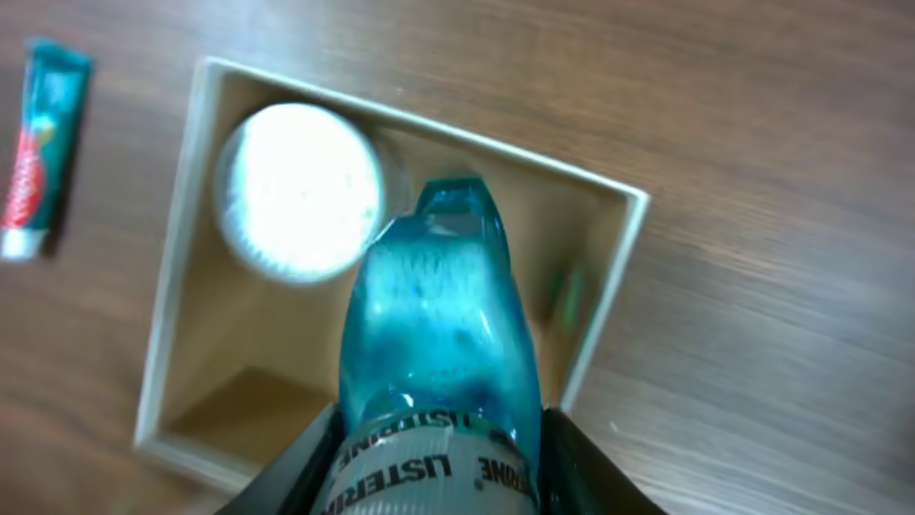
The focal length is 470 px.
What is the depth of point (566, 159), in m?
0.276
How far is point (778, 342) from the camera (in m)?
0.279
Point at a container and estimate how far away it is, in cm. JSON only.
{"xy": [239, 379], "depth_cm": 29.8}
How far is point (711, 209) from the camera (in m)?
0.271
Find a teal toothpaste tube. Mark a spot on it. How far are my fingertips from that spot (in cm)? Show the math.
Where the fingertips would meet: pixel (452, 426), depth ≈ 9.5 cm
Teal toothpaste tube: pixel (59, 69), depth ≈ 29.4 cm
Forward = object depth − fingertip depth = 29.4 − 9.5 = 19.9 cm
Right of the fingertips ≈ -25.2 cm
Down from the fingertips ≈ -15.4 cm
Distance = √(forward² + right² + down²) = √(19.9² + (-25.2)² + (-15.4)²) = 35.6 cm
